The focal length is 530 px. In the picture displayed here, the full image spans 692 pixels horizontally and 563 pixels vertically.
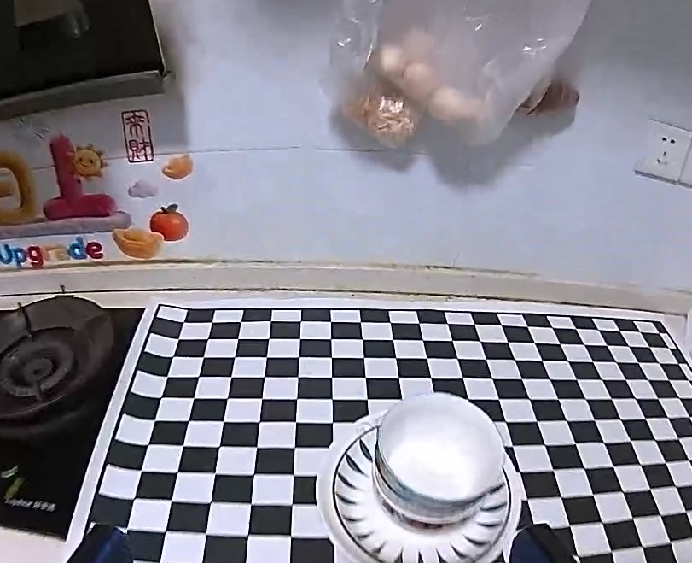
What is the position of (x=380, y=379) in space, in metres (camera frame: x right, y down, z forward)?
(0.045, 0.123, 0.651)

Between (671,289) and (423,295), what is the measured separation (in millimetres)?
456

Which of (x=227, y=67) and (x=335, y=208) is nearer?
(x=227, y=67)

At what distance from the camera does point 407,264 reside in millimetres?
798

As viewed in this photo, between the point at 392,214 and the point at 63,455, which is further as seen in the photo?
the point at 392,214

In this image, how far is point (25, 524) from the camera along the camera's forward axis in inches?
17.05

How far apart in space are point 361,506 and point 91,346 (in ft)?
1.357

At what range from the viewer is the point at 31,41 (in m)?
0.499

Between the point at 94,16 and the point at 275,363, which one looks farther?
the point at 275,363

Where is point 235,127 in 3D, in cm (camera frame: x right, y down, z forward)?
(-14.5, -21.1, 67.4)

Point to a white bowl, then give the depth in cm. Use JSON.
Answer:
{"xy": [439, 456], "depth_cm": 41.2}

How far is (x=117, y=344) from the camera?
67.1 centimetres

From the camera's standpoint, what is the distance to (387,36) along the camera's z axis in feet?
1.825

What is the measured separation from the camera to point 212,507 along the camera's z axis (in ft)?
1.585

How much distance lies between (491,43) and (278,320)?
18.44 inches

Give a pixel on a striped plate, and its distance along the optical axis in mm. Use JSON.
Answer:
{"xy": [417, 553], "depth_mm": 426}

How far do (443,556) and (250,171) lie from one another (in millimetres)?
543

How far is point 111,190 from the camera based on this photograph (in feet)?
2.362

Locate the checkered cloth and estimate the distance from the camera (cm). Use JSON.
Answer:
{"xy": [230, 401], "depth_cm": 60.9}

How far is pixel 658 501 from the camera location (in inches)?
19.52
